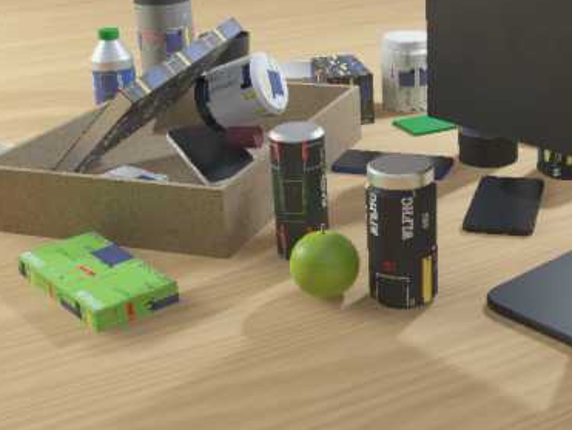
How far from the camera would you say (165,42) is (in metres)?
1.51

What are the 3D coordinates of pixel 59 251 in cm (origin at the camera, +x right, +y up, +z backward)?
(-22.2, -3.6, -98.4)

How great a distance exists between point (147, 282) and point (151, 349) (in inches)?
3.45

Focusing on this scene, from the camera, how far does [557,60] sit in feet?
2.65

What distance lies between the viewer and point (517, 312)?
82.3cm

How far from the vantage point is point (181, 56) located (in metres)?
1.08

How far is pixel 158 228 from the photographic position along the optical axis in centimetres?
101.2

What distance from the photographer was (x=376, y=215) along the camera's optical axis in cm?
83.5

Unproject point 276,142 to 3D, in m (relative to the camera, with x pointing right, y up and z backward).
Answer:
(-0.009, 0.069, -0.922)

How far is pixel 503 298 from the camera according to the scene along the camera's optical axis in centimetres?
84.8

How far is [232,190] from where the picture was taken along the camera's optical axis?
3.220 ft
